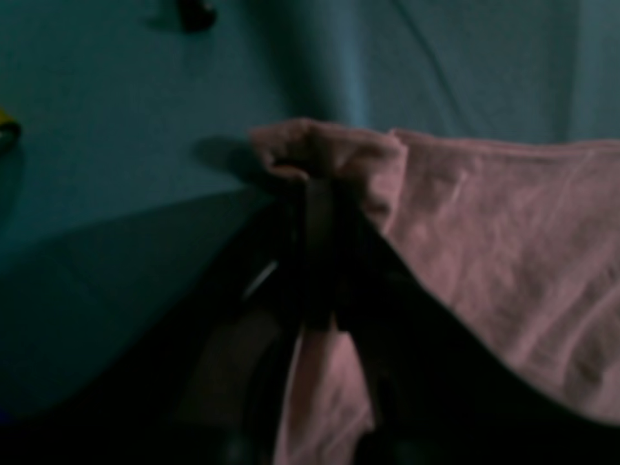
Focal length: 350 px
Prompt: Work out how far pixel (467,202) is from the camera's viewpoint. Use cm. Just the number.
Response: 14

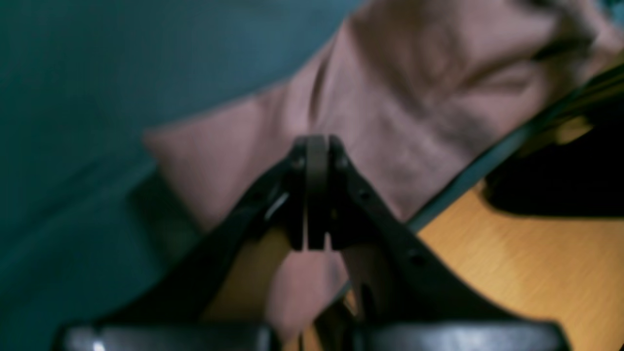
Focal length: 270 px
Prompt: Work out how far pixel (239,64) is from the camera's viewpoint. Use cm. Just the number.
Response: 21

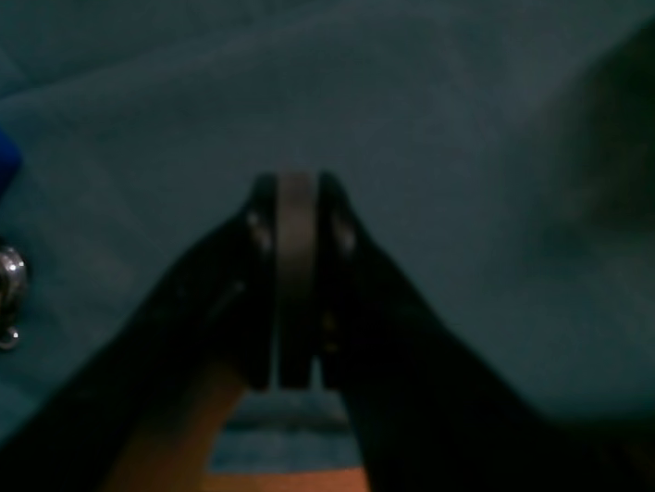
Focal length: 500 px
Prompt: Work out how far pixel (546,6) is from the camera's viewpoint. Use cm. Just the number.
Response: 17

